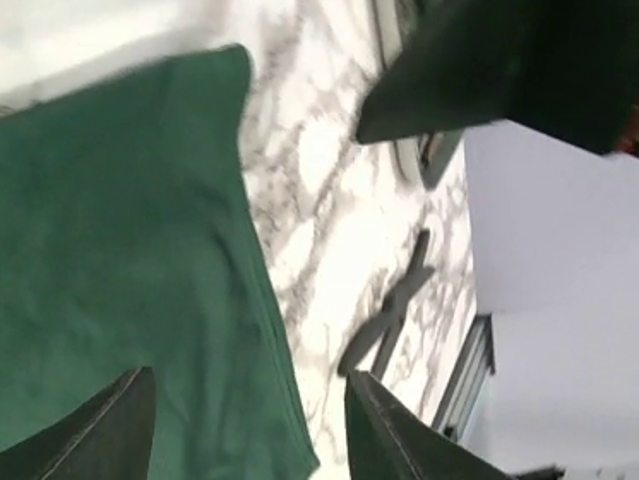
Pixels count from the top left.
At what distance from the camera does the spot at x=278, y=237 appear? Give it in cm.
about 36.9cm
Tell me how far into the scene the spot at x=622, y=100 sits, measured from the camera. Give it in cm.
about 21.6cm
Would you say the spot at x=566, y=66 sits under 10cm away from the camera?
no
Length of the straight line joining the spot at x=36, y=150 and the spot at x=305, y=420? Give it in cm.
about 24.0cm
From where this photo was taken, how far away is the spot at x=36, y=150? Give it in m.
about 0.212m
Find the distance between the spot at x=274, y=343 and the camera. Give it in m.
about 0.360m
